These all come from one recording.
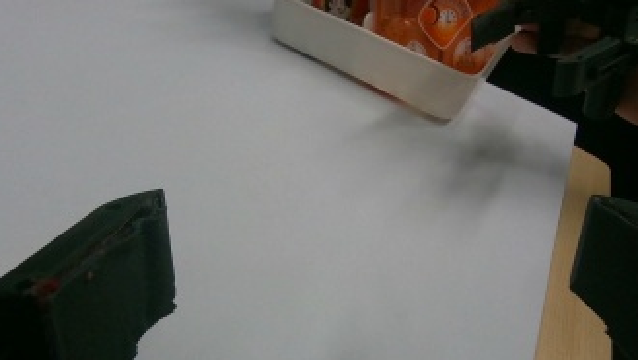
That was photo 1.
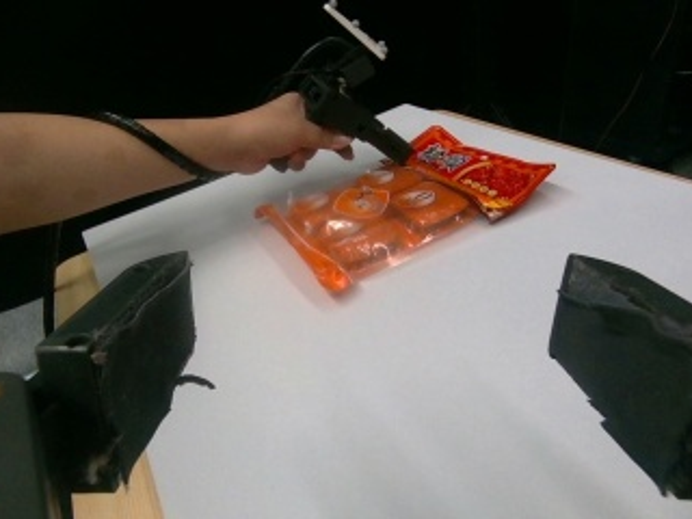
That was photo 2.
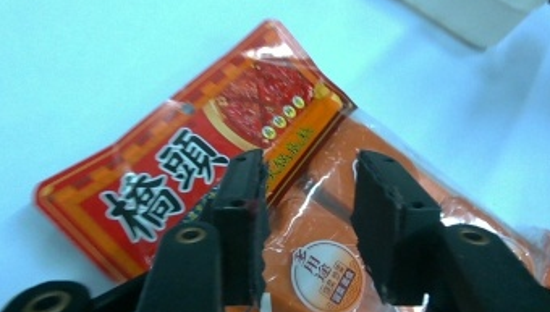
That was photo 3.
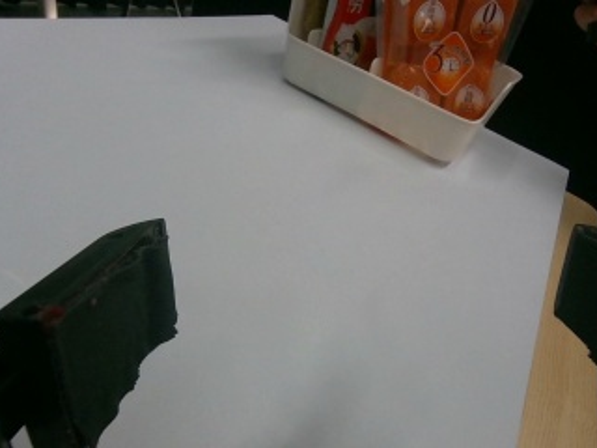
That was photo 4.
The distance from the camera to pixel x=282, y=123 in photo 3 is 8.5 inches.
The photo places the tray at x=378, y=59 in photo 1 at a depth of 15.6 inches.
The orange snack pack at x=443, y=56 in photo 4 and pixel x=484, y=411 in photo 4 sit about 12.2 inches from each other.
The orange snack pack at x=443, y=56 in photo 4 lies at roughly 14.6 inches from the camera.
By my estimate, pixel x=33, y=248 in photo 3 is 6.3 inches from the camera.
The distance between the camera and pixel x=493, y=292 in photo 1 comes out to 9.4 inches.
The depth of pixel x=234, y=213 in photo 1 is 9.2 inches.
